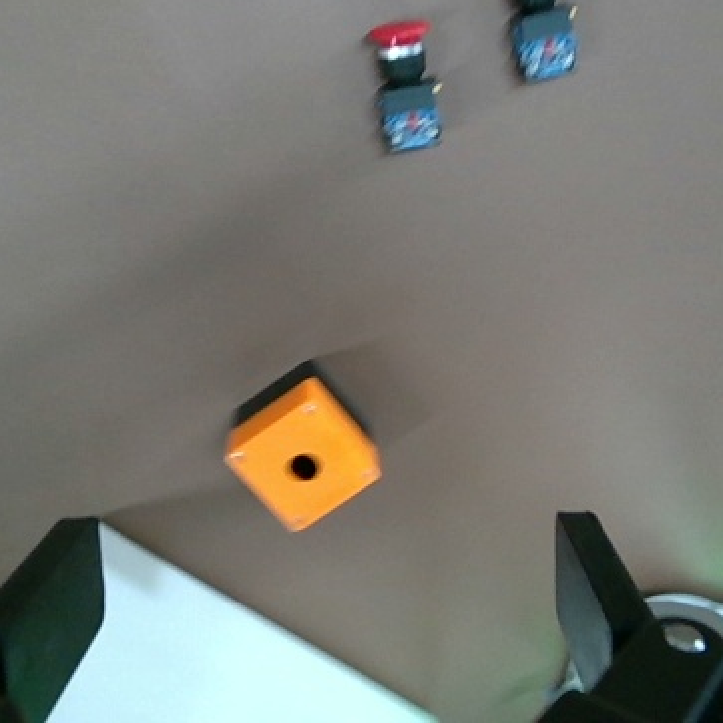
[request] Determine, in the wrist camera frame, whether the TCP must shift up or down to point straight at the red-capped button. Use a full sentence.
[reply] In the wrist camera frame, the gripper points at the red-capped button by going up.
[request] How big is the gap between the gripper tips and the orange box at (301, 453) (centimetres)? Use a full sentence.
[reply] Distance from the claw tips to the orange box is estimated at 36.1 centimeters.
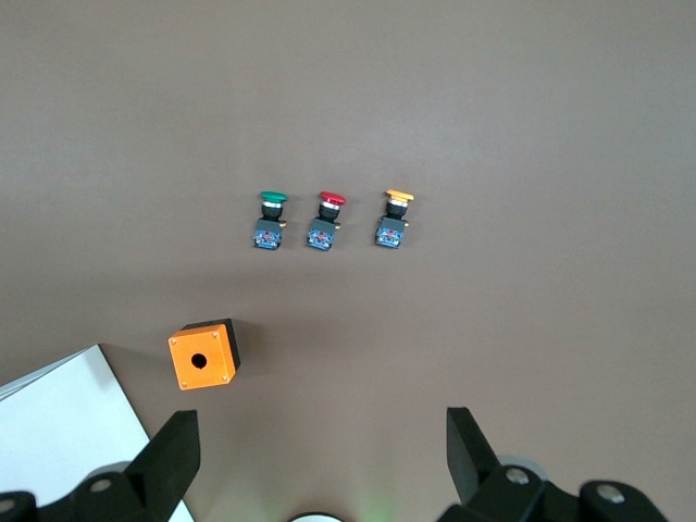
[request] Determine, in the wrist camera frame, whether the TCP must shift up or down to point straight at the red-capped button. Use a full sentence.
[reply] In the wrist camera frame, the gripper points at the red-capped button by going up.
